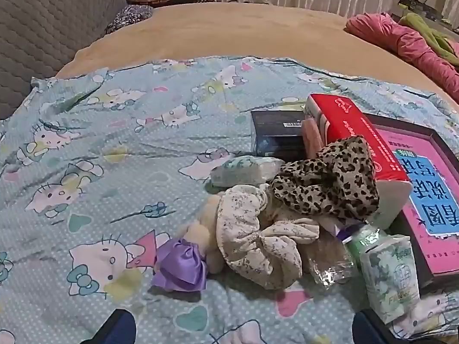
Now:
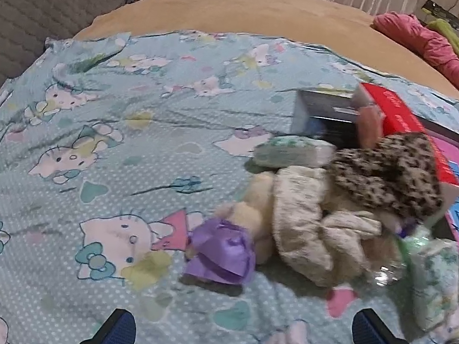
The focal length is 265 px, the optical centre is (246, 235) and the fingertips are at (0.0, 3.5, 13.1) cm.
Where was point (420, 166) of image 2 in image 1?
[355, 169]
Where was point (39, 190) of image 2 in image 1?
[35, 223]
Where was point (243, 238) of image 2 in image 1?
[194, 252]
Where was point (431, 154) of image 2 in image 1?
[367, 156]
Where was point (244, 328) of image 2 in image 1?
[203, 329]
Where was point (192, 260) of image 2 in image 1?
[156, 274]
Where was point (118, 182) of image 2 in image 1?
[99, 213]
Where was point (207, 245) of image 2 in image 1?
[166, 261]
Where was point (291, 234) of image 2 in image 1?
[233, 246]
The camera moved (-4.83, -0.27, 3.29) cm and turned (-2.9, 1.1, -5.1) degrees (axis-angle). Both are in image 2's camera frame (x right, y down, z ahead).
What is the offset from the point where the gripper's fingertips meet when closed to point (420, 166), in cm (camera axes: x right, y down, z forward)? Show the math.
Same point in image 1: (355, 169)
Lens distortion: too large to triangulate
Depth ≈ 18.1 cm
Right of the camera ≈ 14.6 cm
Down from the camera ≈ -5.8 cm
Offset = (right, down, depth) − fingertips = (14.6, -5.8, 18.1) − (0.0, 3.5, 13.1) = (14.6, -9.3, 5.0) cm
Is that point where the fingertips would close? no
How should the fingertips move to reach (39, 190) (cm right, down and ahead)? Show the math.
Same point in image 1: (35, 223)
Lens distortion: too large to triangulate
Depth ≈ 22.1 cm
Right of the camera ≈ -22.6 cm
Down from the camera ≈ -5.0 cm
Offset = (right, down, depth) − fingertips = (-22.6, -5.0, 22.1) − (0.0, 3.5, 13.1) = (-22.6, -8.5, 9.0) cm
Is that point where the fingertips would close? no
